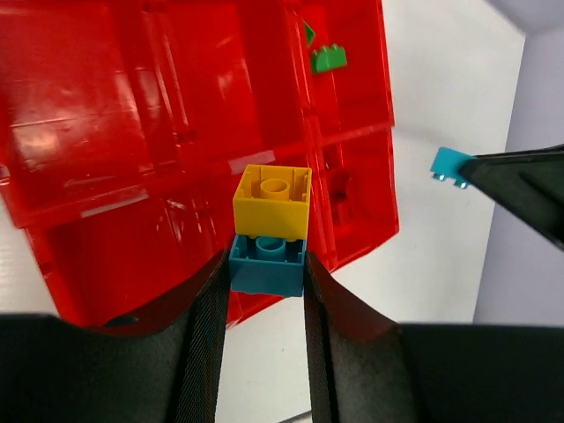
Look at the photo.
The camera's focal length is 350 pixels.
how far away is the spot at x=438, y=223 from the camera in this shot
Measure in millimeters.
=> 633
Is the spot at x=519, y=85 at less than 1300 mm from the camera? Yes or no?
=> yes
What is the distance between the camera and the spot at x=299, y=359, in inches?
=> 19.0
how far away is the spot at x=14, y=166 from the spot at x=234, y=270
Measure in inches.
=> 7.2
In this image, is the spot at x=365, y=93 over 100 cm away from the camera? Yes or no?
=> no
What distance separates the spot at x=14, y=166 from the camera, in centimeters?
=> 22.1
